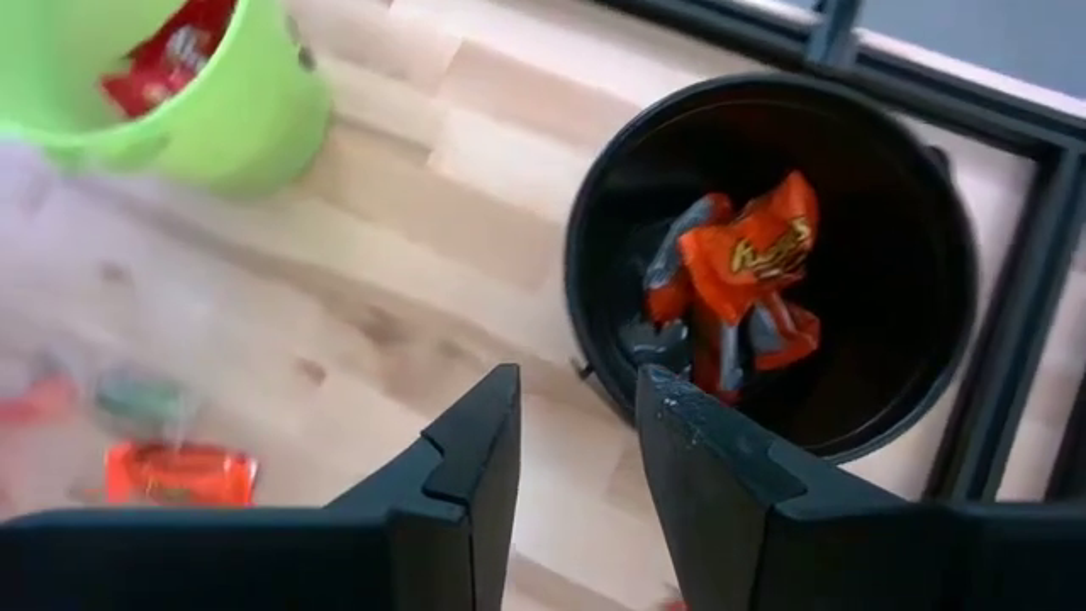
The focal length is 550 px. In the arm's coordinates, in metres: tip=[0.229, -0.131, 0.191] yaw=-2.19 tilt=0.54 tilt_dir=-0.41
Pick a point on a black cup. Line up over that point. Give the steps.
Black cup: pixel (927, 367)
Spot straight below the gripper: (601, 396)
Gap right in the picture: about 0.115 m
Gap up in the picture: about 0.009 m
Picture right, in the arm's axes = (cos(yaw), sin(yaw)) = (cos(-2.19), sin(-2.19)) = (-0.580, -0.814)
Picture up, in the arm's axes = (-sin(yaw), cos(yaw)) = (0.814, -0.580)
Move = gap right * picture right + gap up * picture up = 0.115 * (-0.580, -0.814) + 0.009 * (0.814, -0.580) = (-0.059, -0.099) m
Goal = tip + move = (0.229, -0.131) + (-0.059, -0.099) = (0.170, -0.230) m
Distance to move = sqrt((-0.059)^2 + (-0.099)^2) = 0.115 m
Already lined up (within 0.02 m)? 0.115 >= 0.02, so no
